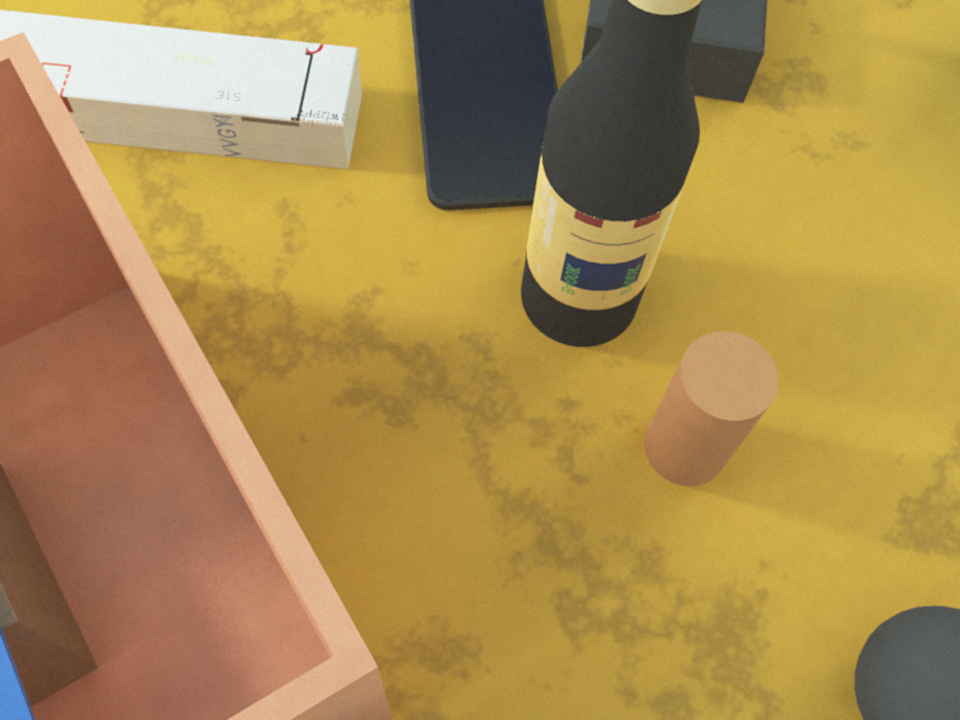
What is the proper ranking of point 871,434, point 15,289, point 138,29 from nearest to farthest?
point 15,289 < point 871,434 < point 138,29

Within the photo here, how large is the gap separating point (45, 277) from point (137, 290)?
6.81 inches

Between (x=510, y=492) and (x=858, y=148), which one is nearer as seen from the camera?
(x=510, y=492)

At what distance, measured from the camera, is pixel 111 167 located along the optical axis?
1.850ft

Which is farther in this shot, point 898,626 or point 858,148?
point 858,148

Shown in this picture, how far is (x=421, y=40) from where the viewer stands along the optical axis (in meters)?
0.598

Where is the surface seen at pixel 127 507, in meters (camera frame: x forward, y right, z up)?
(0.483, -0.159, -0.067)

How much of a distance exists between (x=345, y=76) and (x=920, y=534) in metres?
0.358

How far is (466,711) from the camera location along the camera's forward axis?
0.455 metres

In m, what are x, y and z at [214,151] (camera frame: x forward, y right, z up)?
(0.566, -0.140, 0.110)

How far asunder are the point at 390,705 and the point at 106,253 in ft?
0.798

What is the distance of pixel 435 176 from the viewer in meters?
0.560

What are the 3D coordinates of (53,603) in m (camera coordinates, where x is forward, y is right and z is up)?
(0.435, -0.173, -0.099)

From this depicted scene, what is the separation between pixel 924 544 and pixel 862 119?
24.3cm

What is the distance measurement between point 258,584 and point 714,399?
0.213 meters

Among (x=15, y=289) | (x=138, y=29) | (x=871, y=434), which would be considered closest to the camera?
(x=15, y=289)

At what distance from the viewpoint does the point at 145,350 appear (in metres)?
0.517

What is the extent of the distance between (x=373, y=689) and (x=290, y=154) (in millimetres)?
323

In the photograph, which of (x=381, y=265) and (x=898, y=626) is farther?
(x=381, y=265)

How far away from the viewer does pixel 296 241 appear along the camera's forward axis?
549 millimetres

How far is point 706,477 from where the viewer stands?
493 millimetres

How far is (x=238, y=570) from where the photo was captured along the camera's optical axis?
0.473 metres

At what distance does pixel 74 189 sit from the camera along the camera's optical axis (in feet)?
1.486
